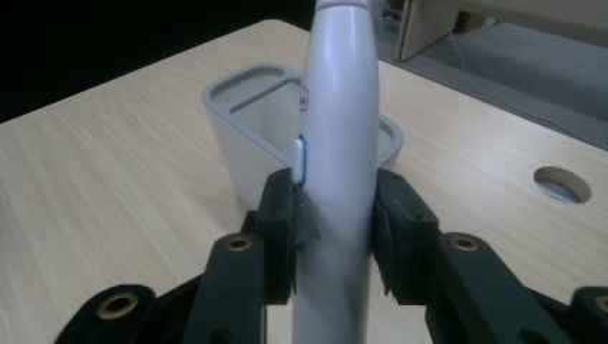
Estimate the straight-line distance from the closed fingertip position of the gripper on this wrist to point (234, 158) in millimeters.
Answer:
155

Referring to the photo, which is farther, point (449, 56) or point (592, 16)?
point (449, 56)

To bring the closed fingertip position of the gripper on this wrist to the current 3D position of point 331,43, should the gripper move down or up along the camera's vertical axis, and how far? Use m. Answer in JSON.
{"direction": "up", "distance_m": 0.041}

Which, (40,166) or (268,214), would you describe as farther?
(40,166)

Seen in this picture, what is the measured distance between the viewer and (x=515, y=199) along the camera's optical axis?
11.78 inches

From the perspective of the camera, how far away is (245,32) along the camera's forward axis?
566 mm

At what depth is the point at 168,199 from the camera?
31.2 centimetres

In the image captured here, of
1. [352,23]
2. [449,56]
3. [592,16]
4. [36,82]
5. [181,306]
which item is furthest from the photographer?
[449,56]

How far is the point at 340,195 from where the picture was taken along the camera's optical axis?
0.085 metres

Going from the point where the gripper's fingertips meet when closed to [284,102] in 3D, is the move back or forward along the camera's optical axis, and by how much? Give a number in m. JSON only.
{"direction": "forward", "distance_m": 0.160}

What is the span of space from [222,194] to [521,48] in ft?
6.742

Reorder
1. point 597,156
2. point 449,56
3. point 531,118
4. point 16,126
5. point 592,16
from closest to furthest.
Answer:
point 597,156, point 16,126, point 592,16, point 531,118, point 449,56

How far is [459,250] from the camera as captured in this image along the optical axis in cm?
6.6

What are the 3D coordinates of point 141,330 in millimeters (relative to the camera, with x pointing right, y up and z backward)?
(-27, -27, -52)

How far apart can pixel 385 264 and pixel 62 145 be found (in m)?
0.429

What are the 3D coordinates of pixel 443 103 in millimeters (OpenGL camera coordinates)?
(183, 89, -406)

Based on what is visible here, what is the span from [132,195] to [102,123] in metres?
0.145

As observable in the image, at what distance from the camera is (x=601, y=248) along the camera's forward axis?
264mm

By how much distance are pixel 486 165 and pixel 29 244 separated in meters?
0.453

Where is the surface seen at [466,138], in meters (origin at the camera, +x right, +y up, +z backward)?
(0.189, 0.039, -0.360)

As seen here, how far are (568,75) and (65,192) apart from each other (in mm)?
2051

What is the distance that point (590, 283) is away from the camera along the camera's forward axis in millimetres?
244

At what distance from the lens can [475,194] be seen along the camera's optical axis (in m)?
0.306

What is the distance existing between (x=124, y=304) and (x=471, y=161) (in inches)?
13.87

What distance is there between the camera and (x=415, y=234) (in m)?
0.072

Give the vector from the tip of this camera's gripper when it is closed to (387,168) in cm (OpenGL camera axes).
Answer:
(4.3, 0.9, -8.0)

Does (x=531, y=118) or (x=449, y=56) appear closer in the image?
(x=531, y=118)
